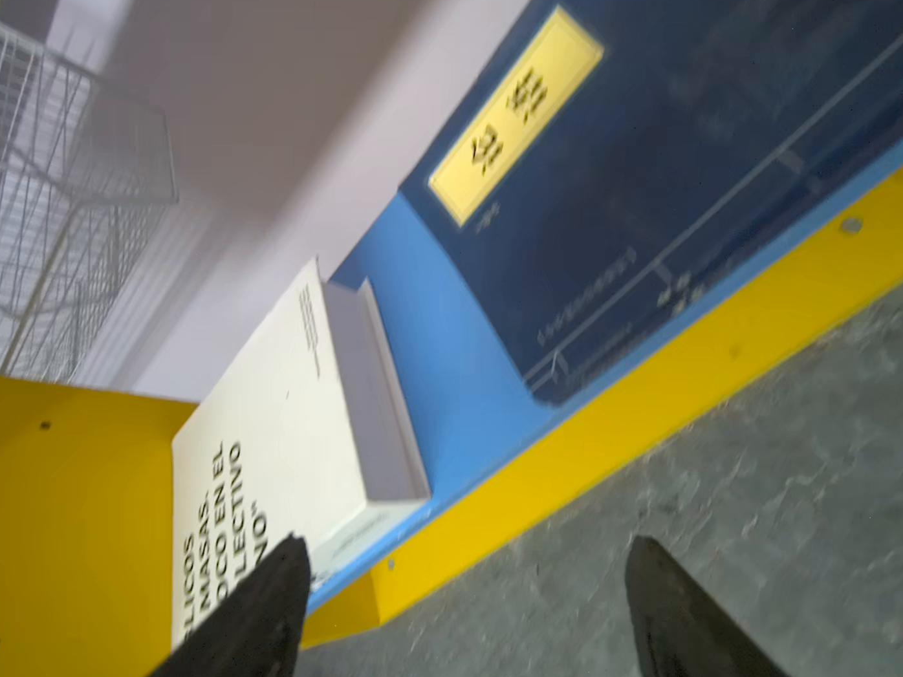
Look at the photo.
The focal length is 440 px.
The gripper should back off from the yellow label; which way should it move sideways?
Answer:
Left
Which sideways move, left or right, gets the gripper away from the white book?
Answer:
Right
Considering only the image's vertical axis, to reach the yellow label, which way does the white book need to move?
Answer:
Up
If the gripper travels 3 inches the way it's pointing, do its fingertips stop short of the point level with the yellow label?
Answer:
Yes
